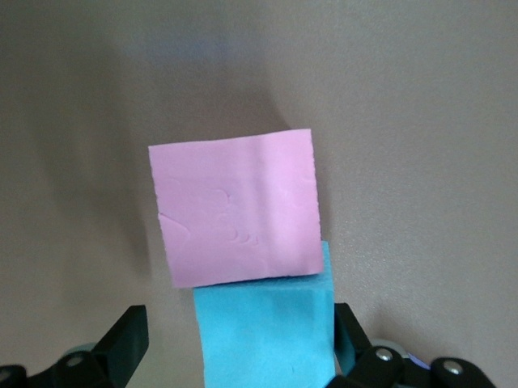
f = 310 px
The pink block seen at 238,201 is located 7 cm from the end effector's fingertips.
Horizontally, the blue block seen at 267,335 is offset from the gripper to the right.
